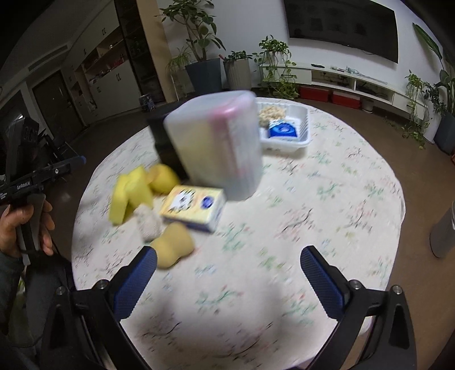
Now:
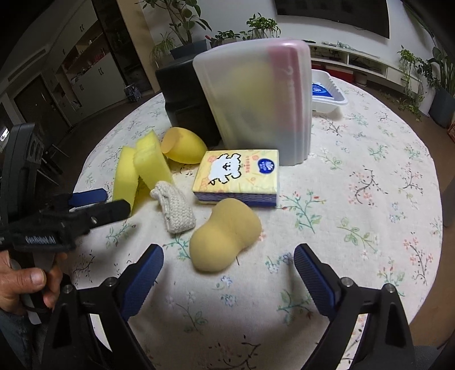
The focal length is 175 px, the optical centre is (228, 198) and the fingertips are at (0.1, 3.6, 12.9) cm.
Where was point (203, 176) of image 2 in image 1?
[167, 205]
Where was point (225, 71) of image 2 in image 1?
[183, 131]
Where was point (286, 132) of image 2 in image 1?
[228, 178]
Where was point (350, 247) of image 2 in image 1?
[262, 272]
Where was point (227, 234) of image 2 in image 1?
[169, 247]
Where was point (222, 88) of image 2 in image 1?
[182, 143]
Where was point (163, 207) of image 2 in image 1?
[140, 222]
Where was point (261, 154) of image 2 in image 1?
[207, 193]
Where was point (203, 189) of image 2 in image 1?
[164, 214]
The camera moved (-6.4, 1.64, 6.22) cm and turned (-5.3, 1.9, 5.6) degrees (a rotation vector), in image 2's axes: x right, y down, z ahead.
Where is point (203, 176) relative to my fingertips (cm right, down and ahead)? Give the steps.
In image 1: (167, 205)
Lens distortion: too large to triangulate
Depth by eye ~ 15.4 cm
Right of the camera = (x - centre x) * depth / focal length = (203 - 228) * 15.4 / 175 = -2.2 cm
Down from the camera = (y - centre y) * depth / focal length = (176 - 198) * 15.4 / 175 = -1.9 cm
From the fingertips = (right, down, depth) - fingertips = (-2.2, -1.9, 15.4) - (0.1, 3.6, 12.9) = (-2.3, -5.5, 2.5) cm
Between the fingers? no
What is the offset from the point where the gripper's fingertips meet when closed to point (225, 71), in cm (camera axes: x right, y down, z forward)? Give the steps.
In image 1: (183, 131)
Lens distortion: too large to triangulate
Depth by eye ~ 11.5 cm
Right of the camera ~ -0.2 cm
Down from the camera ~ -10.3 cm
From the fingertips = (right, down, depth) - fingertips = (-0.2, -10.3, 11.5) - (0.1, 3.6, 12.9) = (-0.3, -13.9, -1.4) cm
Between the fingers? no
